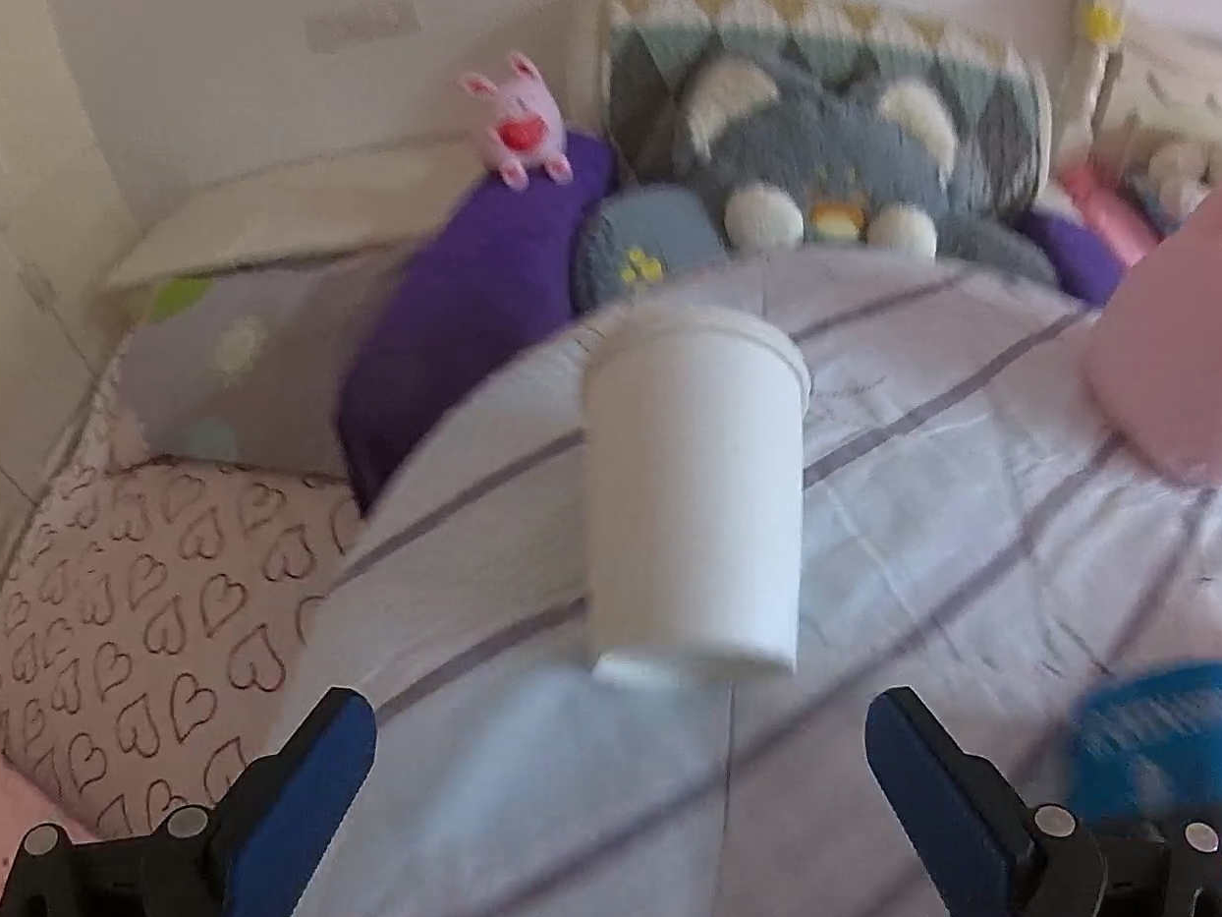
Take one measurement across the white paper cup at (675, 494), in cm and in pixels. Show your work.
True size ≈ 5.8 cm
Edge pixels: (586, 494), (802, 494)
Size in pixels = 802 - 586 = 216 px
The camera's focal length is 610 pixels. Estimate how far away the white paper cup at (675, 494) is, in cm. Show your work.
Depth = focal length * true size / size in pixels = 610 * 5.8 / 216 = 16.4 cm
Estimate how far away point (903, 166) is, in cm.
60.2
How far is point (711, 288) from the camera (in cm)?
27.6
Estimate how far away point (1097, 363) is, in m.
0.223
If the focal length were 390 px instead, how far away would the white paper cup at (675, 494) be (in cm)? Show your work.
Depth = focal length * true size / size in pixels = 390 * 5.8 / 216 = 10.5 cm
